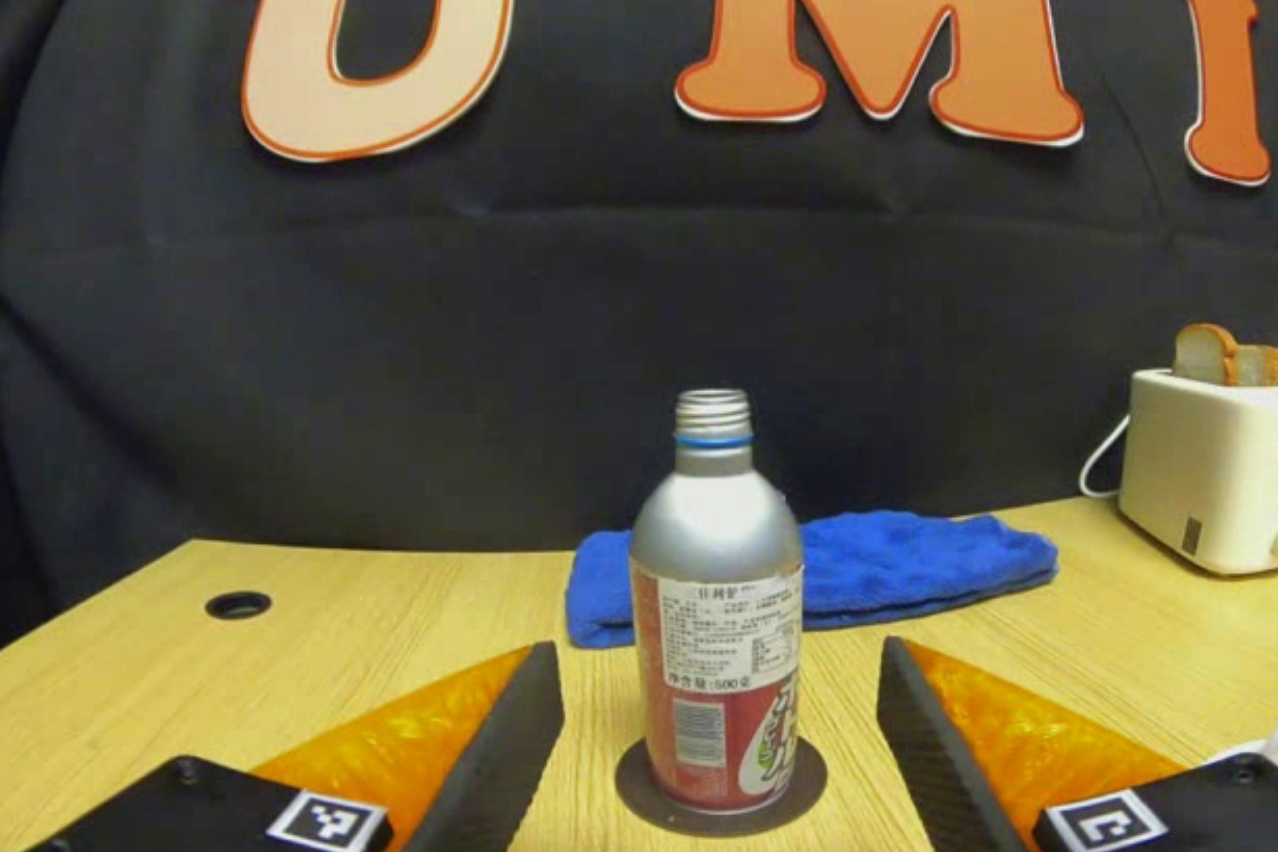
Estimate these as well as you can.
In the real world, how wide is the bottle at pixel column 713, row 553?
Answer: 5.4 cm
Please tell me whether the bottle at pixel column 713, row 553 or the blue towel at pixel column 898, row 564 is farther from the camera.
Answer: the blue towel
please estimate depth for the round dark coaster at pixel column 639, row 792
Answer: 22.2 cm
